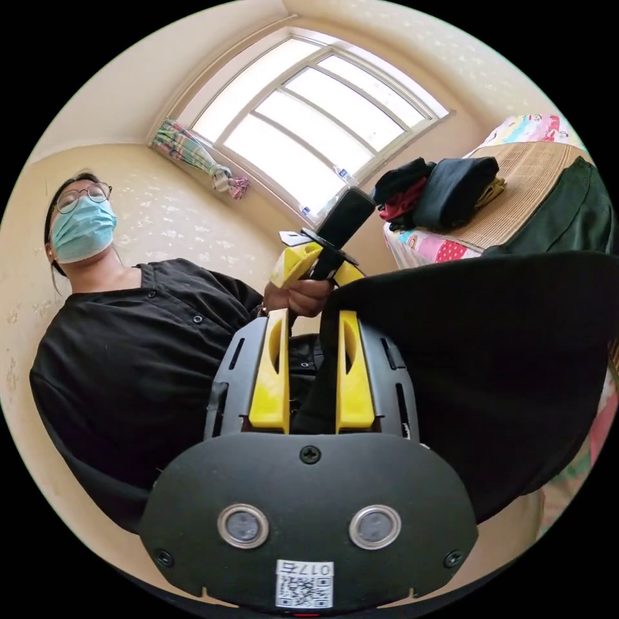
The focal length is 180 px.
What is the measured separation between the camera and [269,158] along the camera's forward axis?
1.364 metres

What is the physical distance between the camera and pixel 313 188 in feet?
4.786

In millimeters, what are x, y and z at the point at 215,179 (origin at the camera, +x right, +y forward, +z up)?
(-833, 1217, 1219)

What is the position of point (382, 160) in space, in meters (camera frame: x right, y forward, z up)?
(0.635, 1.132, 1.339)

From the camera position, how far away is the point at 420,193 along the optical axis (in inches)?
21.13

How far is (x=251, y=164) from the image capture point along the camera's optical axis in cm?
138.6

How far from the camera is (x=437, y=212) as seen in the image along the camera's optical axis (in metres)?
0.428

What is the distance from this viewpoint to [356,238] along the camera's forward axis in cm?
149.8

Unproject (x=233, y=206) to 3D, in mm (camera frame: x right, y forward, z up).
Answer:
(-725, 1459, 1052)

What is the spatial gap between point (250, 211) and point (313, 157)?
0.795m

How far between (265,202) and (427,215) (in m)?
1.441

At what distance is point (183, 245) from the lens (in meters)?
0.784

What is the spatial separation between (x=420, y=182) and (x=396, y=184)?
0.102m

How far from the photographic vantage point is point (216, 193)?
1.374 m

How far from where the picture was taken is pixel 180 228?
0.827 m

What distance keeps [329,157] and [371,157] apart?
38.4 cm
